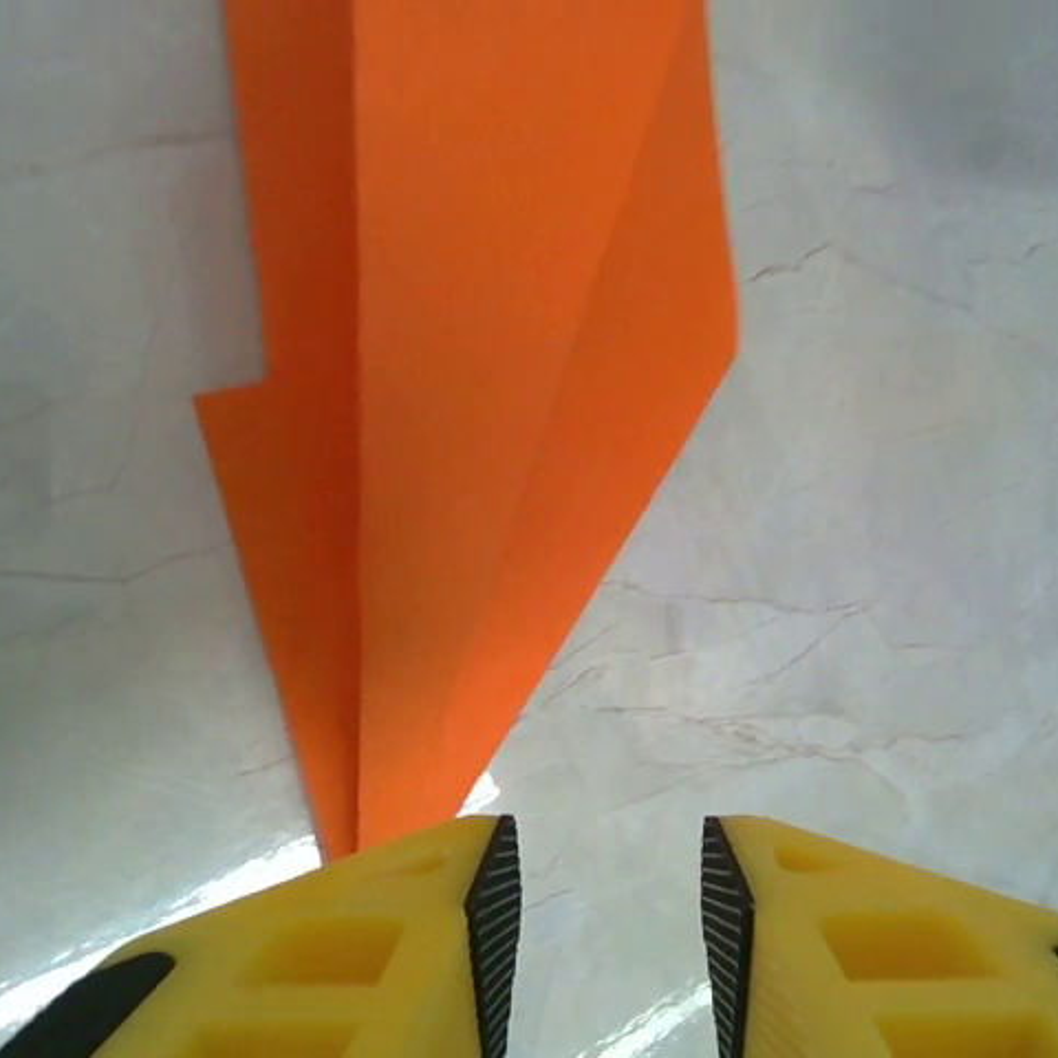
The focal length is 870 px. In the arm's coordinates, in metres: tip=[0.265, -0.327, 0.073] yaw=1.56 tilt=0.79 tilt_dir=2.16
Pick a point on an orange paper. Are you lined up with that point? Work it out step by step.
Orange paper: pixel (486, 192)
Going straight down, the gripper lands at: (380, 747)
Gap right in the image ≈ 0.018 m
Gap up in the image ≈ 0.089 m
Image right, in the arm's axes = (cos(yaw), sin(yaw)) = (cos(1.56), sin(1.56)) = (0.011, 1.000)
Image up, in the arm's axes = (-sin(yaw), cos(yaw)) = (-1.000, 0.011)
Move = gap right * image right + gap up * image up = 0.018 * (0.011, 1.000) + 0.089 * (-1.000, 0.011) = (-0.089, 0.019) m
New position = tip + move = (0.265, -0.327) + (-0.089, 0.019) = (0.176, -0.308) m
Distance to move = sqrt((-0.089)^2 + 0.019^2) = 0.091 m
Lined up (within 0.02 m)? 0.091 >= 0.02, so no
